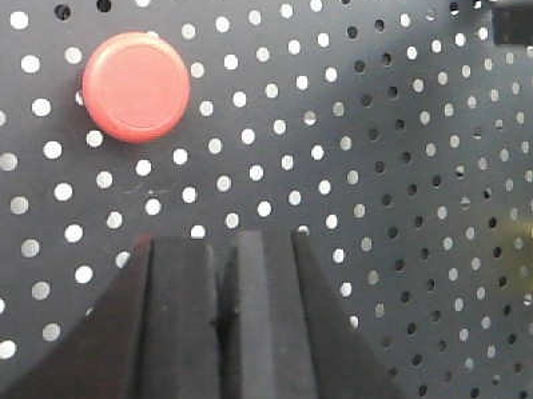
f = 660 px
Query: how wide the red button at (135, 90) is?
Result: roughly 1.6 inches
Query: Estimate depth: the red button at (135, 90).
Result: 9.5 inches from the camera.
